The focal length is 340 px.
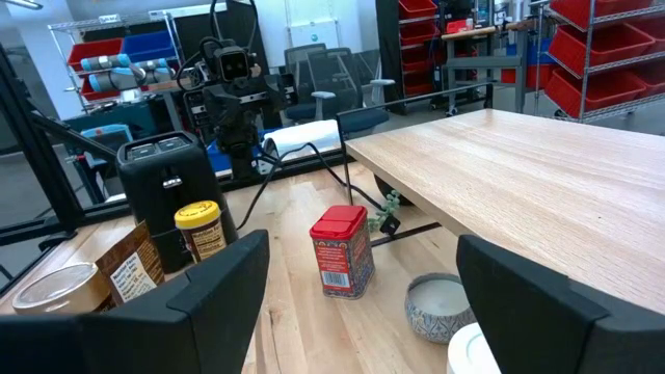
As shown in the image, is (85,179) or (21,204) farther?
(21,204)

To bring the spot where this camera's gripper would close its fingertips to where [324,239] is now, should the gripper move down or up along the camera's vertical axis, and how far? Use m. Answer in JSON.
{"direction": "down", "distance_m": 0.032}

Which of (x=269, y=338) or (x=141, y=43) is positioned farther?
(x=141, y=43)

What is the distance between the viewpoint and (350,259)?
1.105 ft

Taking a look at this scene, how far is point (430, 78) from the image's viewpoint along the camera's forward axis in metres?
4.632

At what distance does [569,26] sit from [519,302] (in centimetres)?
333.4

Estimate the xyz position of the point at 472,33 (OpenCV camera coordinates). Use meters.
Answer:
(1.437, -1.616, 3.476)

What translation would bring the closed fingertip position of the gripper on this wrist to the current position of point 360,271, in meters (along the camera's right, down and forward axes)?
(0.017, 0.068, 0.246)

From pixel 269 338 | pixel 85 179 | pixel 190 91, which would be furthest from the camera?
pixel 85 179

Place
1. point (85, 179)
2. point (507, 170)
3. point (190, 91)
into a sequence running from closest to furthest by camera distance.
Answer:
point (507, 170)
point (190, 91)
point (85, 179)

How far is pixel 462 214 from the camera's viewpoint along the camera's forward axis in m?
0.193

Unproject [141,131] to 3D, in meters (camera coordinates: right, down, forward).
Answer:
(-1.295, -0.389, 2.255)

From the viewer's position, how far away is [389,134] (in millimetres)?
388

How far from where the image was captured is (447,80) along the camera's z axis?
4.315 m

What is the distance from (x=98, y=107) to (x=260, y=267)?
2.656 metres

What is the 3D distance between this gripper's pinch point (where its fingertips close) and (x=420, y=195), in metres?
0.130

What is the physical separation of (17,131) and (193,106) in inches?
14.42

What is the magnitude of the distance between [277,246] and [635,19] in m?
3.393

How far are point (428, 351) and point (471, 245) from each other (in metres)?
0.223

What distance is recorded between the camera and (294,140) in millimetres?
1805

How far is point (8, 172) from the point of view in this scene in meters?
4.773

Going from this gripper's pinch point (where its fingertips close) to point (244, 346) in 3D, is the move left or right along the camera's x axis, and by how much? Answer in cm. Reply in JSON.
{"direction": "left", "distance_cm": 3.3}

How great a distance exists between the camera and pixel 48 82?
3.693 meters

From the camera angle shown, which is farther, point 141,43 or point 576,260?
point 141,43

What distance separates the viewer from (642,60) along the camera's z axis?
2552 millimetres

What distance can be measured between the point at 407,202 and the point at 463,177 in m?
0.290

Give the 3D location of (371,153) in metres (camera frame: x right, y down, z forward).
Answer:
(0.037, -0.035, 0.333)
